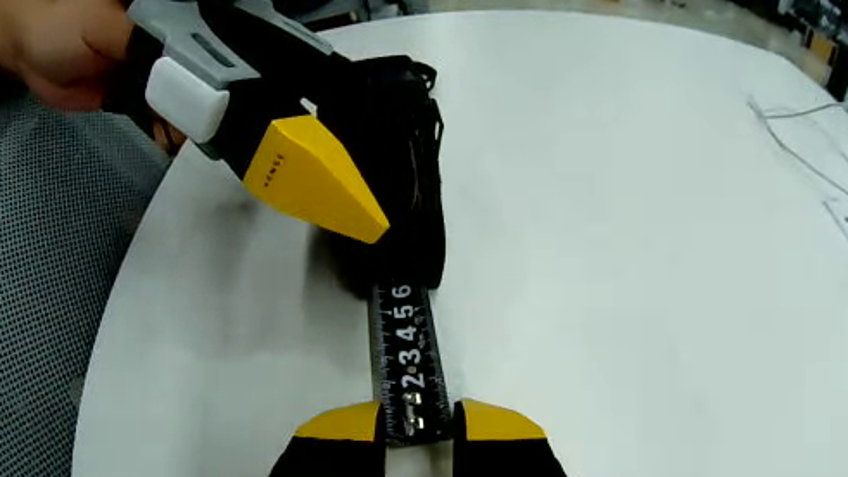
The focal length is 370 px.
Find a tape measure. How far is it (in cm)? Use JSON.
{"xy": [406, 363], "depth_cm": 12.1}
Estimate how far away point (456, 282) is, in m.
0.16
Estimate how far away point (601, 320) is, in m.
0.14
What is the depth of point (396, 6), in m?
0.88
